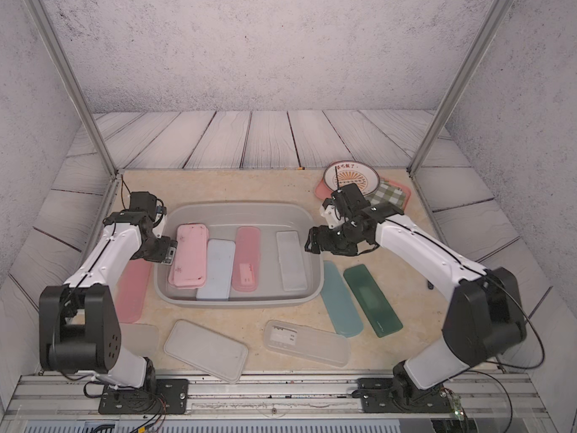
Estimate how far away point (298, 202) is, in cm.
113.7
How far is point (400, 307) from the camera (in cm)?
90.0
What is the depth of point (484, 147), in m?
0.906
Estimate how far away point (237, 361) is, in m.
0.776
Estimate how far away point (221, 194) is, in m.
1.165
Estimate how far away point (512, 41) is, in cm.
80.7
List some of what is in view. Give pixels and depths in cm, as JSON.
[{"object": "aluminium front rail", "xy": [307, 402], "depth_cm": 74.1}, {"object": "dark green pencil case", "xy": [385, 322], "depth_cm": 83.9}, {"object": "grey flat pencil case", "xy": [224, 357], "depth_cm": 78.2}]
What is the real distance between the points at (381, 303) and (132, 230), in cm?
69.3
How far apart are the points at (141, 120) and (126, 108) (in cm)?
6.3
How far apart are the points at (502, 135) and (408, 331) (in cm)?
57.4
